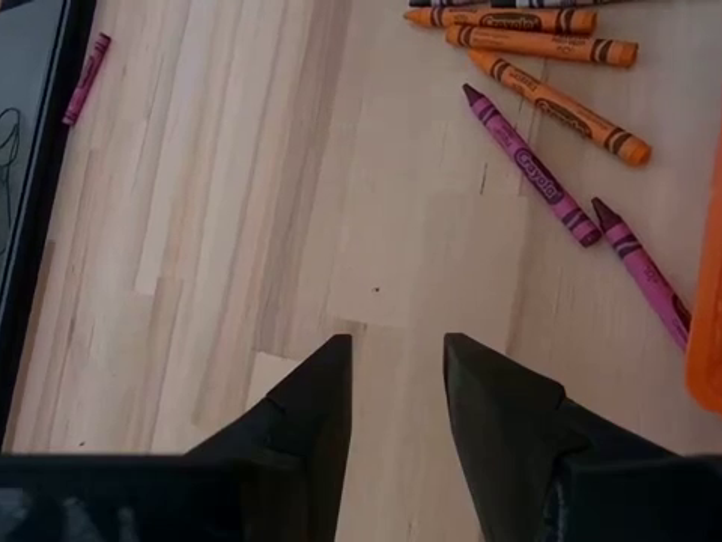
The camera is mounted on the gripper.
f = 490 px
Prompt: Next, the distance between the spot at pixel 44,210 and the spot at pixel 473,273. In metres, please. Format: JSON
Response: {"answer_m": 0.369}

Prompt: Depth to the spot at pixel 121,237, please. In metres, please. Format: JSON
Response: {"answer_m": 0.347}

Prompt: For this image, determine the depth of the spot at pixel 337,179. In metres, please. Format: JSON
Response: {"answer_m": 0.258}

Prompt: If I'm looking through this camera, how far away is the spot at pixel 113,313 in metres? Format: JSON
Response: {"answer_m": 0.338}

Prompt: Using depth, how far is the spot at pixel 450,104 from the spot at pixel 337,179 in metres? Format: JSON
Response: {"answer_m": 0.068}

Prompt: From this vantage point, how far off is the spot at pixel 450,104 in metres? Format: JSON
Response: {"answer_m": 0.231}

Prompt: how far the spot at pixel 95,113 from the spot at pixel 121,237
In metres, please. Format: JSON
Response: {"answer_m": 0.121}

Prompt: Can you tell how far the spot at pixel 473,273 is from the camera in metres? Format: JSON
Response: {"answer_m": 0.213}

